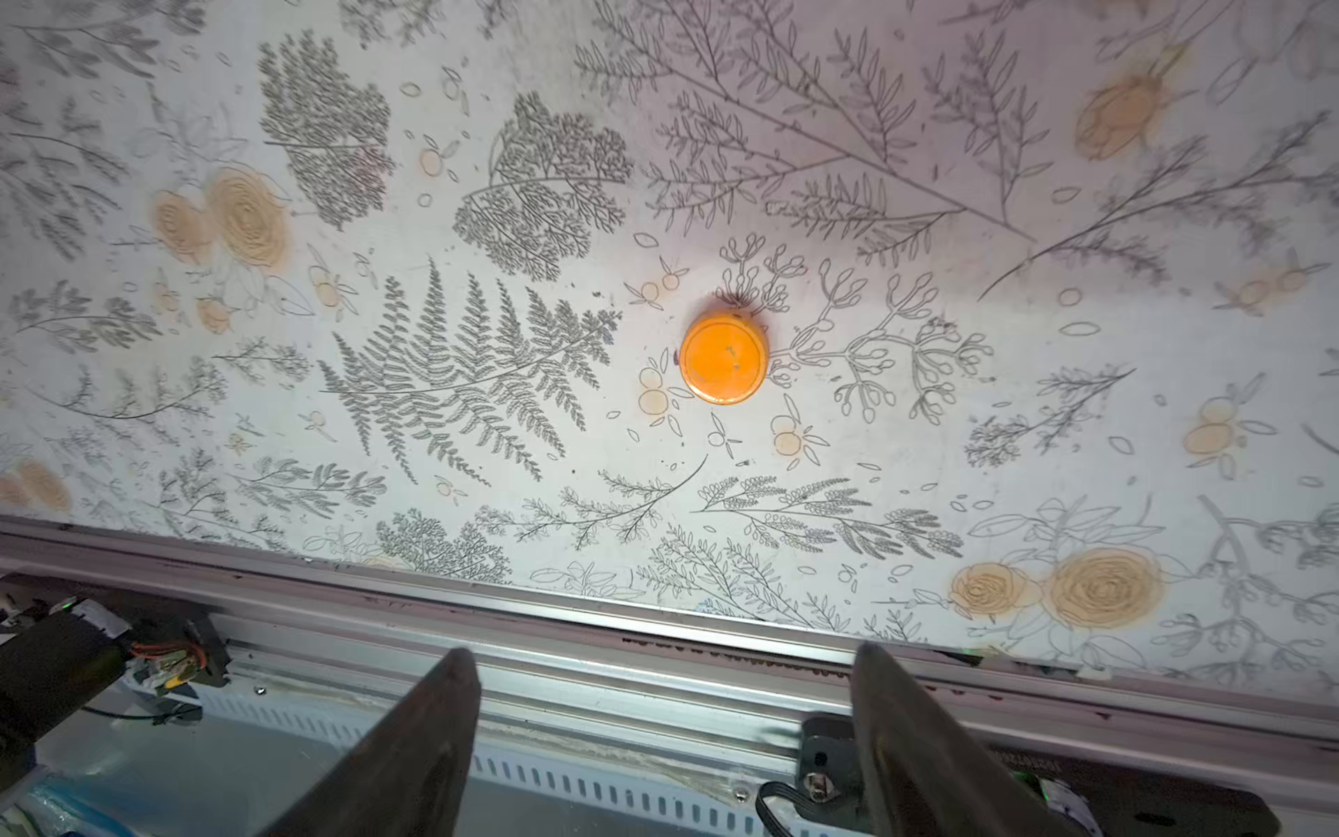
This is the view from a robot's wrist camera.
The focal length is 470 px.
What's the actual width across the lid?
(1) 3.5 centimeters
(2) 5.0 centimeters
(1) 3.5 centimeters
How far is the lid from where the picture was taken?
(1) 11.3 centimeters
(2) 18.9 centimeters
(2) 18.9 centimeters
